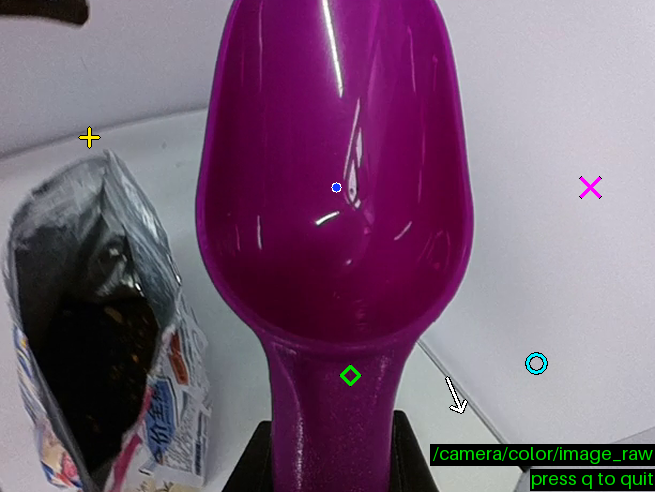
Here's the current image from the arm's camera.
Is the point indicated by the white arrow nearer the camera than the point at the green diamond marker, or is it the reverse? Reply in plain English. Looks like the point at the green diamond marker.
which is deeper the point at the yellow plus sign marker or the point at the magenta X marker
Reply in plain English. Farther: the point at the yellow plus sign marker
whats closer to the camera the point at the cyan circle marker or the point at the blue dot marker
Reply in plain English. The point at the blue dot marker is closer.
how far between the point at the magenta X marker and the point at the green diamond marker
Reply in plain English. Looks like 0.537 m.
